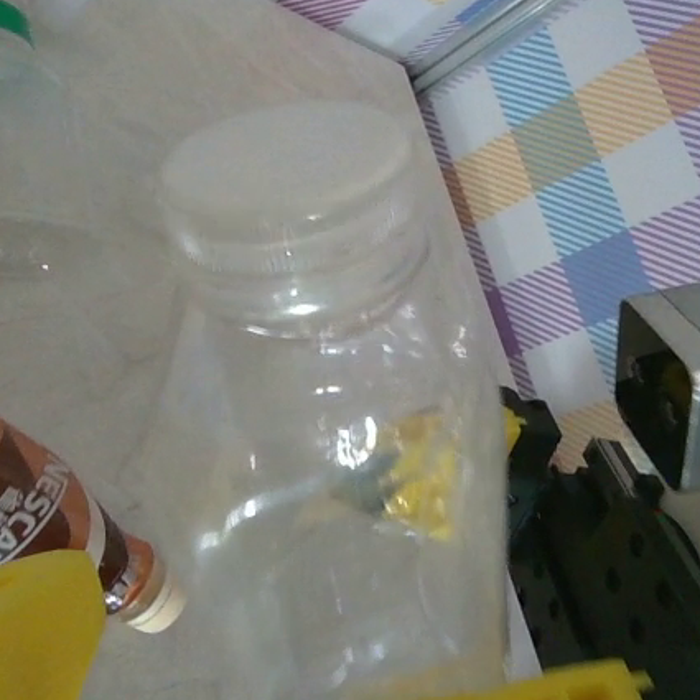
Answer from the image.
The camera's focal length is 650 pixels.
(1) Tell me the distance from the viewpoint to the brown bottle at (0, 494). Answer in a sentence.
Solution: Measured from the camera, the brown bottle at (0, 494) is 240 mm away.
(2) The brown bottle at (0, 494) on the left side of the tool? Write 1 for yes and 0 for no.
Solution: 1
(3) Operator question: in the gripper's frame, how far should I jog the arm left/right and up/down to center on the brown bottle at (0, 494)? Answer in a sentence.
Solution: In the gripper's frame, pointing the fingers straight at the brown bottle at (0, 494) calls for a shift of 157 mm to the left and 85 mm down.
